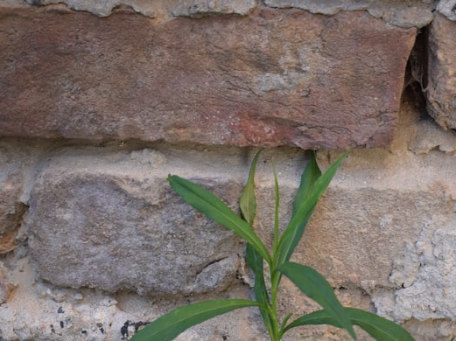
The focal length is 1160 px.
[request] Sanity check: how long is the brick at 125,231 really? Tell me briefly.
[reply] Maybe 0.123 meters.
